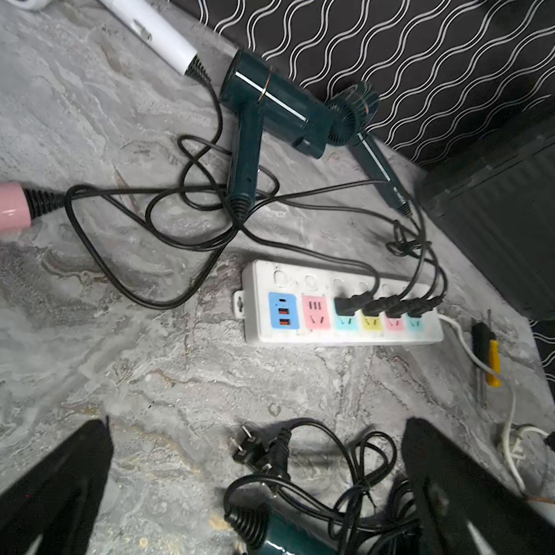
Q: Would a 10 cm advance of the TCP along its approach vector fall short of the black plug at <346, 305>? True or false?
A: true
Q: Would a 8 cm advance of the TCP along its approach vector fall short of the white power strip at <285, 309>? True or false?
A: true
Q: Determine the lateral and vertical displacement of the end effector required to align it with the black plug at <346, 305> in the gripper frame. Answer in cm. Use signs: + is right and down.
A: (9.7, 10.5)
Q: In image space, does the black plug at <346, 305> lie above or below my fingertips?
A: above
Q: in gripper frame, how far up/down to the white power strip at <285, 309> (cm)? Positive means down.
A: 9.2
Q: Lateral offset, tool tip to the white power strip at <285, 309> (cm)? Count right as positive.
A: 2.7
